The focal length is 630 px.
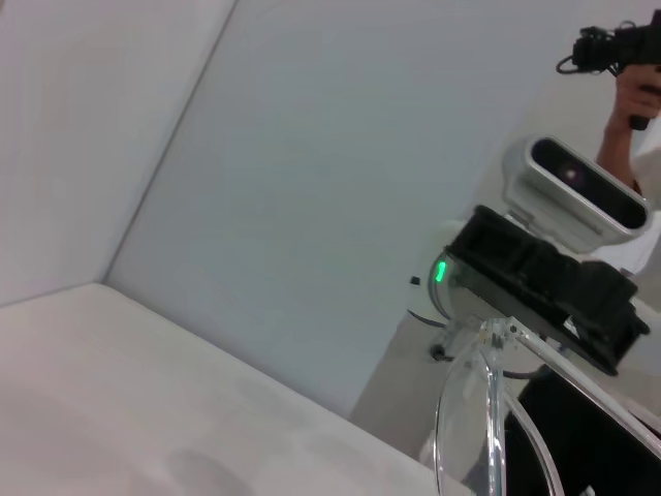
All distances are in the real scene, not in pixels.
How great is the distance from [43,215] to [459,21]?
520 mm

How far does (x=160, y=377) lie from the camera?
2.300 feet

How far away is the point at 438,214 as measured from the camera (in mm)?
801

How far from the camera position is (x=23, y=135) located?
1.802ft

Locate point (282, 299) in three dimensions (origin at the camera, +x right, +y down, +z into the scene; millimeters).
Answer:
(-55, 65, 845)

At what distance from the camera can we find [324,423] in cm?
79.8

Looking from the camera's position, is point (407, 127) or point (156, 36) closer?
point (156, 36)

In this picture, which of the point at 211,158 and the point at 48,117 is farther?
the point at 211,158

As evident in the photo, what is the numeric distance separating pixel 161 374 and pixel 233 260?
0.640ft

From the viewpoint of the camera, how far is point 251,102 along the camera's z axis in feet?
2.640

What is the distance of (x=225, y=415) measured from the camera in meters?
0.693

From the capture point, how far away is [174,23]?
2.227 feet

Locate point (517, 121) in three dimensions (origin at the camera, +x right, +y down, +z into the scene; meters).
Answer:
(0.236, -0.158, 0.770)

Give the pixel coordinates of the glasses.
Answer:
[470, 434]

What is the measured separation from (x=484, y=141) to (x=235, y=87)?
0.320 m

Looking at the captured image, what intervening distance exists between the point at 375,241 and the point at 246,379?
24.4 cm

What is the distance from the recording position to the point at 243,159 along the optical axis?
0.821 m

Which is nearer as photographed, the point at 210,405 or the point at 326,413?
the point at 210,405
